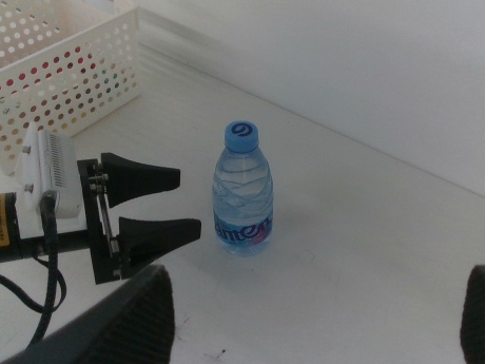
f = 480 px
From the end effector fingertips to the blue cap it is 34 cm.
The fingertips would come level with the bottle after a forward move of 33 cm.
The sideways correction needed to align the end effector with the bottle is 6 cm left.
